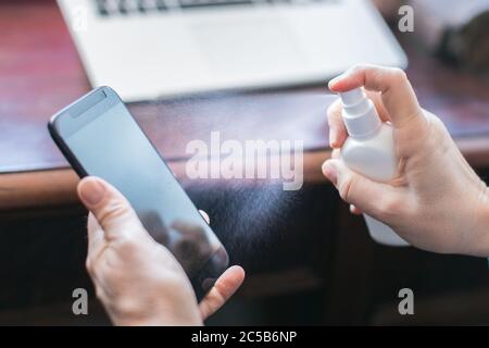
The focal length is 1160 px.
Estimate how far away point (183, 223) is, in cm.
87.7
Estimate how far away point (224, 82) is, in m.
1.046
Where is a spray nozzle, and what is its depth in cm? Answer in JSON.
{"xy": [359, 113], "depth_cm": 85.7}
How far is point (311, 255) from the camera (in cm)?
112.5
